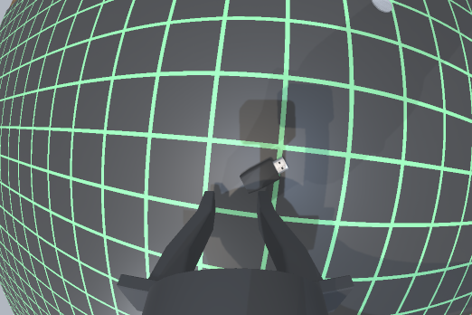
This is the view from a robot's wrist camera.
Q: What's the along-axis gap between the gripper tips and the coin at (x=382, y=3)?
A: around 5.4 centimetres
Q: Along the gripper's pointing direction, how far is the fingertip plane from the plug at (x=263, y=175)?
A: around 0.7 centimetres
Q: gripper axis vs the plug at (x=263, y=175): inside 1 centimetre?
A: no
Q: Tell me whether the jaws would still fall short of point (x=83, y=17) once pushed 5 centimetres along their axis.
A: yes
